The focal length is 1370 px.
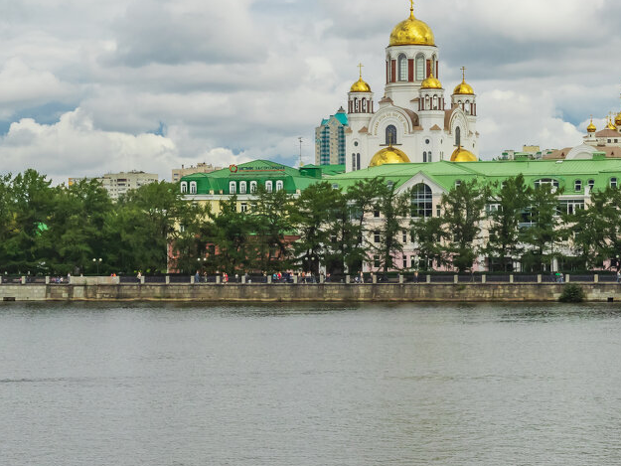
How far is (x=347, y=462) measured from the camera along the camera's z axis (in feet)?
154

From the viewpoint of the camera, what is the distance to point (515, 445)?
49.6m

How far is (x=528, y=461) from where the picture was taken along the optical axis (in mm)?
46533

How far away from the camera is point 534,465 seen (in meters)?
45.8

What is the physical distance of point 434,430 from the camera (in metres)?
53.1

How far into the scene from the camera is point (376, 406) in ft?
196

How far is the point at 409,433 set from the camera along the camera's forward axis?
172 ft

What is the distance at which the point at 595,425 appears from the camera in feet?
175
